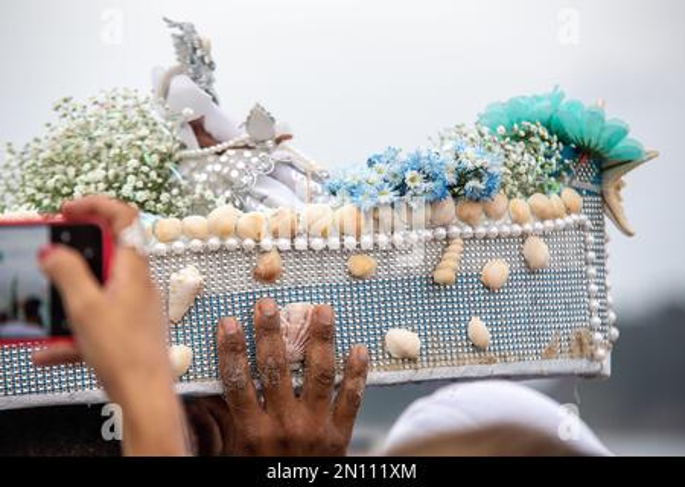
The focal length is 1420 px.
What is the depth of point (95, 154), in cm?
118.3
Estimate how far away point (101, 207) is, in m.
0.72
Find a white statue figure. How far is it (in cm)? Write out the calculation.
Pixel: (229, 142)
Opposite edges: (166, 20), (294, 207)
Span in pixels = √((294 − 166)² + (207 − 20)²) = 227 px
True span ≈ 19.0 cm
Depth = focal length × true span / span in pixels = 1420 × 19.0 / 227 = 118.9 cm
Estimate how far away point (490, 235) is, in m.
1.15
